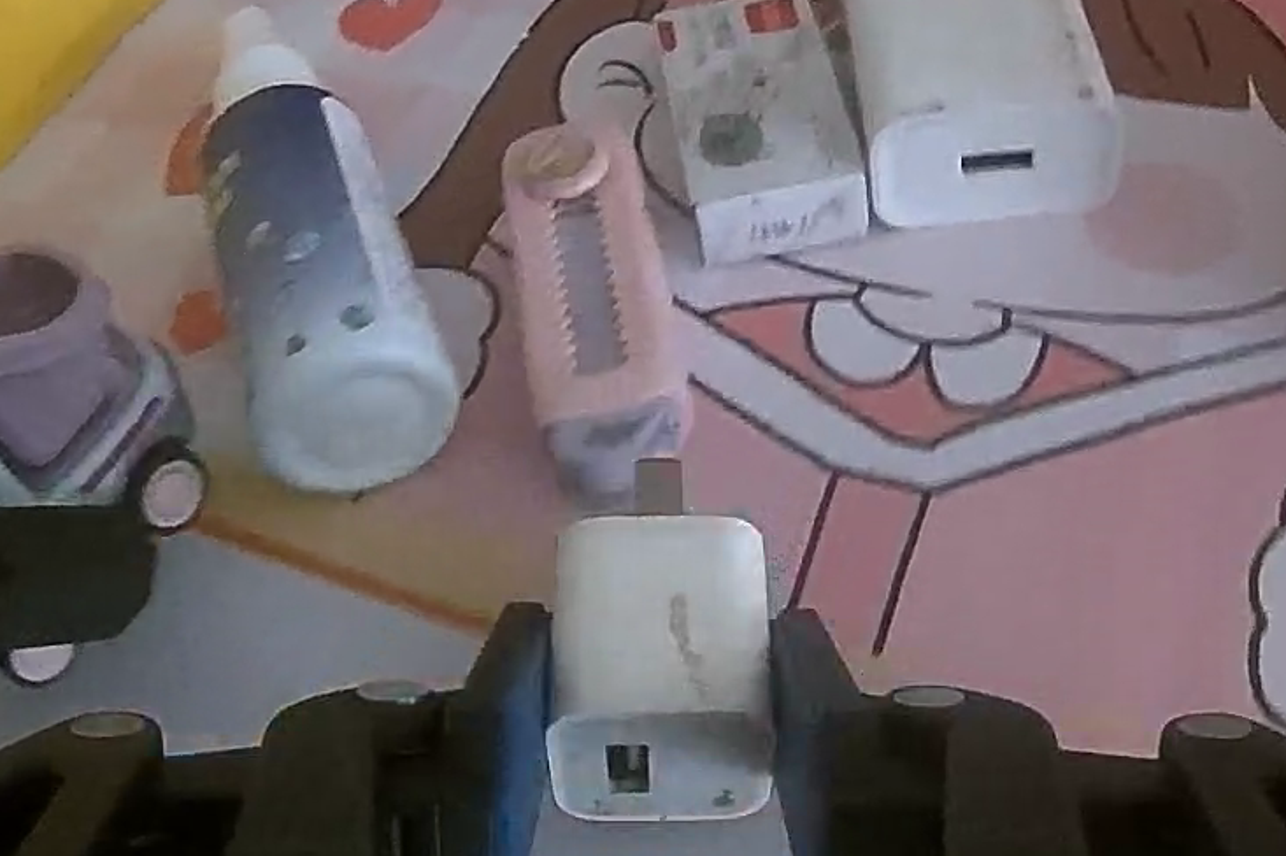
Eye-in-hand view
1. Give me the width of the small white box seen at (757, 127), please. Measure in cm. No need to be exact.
approx. 3 centimeters
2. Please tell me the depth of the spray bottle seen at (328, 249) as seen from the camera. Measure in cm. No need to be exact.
approx. 20 centimeters
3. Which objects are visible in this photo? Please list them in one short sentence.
The photo shows two white charger adapters, a bottle, a utility-knife-like item, a small box, a toy vehicle and a gripper on a cartoon-printed surface.
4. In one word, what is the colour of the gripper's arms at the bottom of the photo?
Black
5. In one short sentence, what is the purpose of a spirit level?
A spirit level is used to check whether a surface is perfectly horizontal or vertical.
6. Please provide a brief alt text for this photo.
Gripper holding an adapter above a cartoon-printed surface
